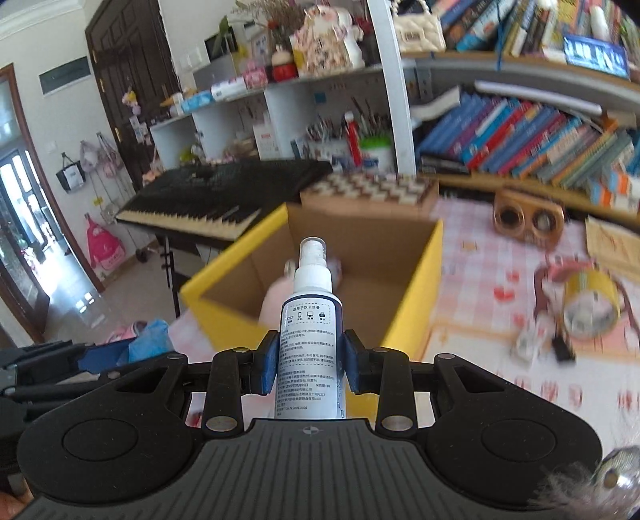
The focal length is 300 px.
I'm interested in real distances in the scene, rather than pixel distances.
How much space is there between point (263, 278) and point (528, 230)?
0.45 metres

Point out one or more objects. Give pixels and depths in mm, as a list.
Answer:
- bottle [311,336]: 123 mm

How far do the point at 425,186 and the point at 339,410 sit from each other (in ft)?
1.84

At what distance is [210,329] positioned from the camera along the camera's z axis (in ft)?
1.10

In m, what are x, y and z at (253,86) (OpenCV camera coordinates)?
(-0.170, -0.551, 0.787)

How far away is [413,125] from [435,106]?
7.3 centimetres

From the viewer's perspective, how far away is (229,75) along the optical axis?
987 millimetres

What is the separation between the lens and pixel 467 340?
0.32m

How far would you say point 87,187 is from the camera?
1.84 metres

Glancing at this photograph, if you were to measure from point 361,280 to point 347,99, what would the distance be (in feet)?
2.34

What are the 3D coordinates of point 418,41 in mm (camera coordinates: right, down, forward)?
(220, -451, 445)

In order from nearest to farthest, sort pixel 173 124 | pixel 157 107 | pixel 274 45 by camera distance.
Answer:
pixel 274 45, pixel 173 124, pixel 157 107

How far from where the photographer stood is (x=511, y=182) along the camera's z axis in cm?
53.7

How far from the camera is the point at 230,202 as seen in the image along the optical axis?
2.525 ft

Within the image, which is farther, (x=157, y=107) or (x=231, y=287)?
(x=157, y=107)

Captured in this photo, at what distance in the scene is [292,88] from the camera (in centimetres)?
83.4

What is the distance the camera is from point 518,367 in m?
0.26

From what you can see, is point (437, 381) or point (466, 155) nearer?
point (437, 381)
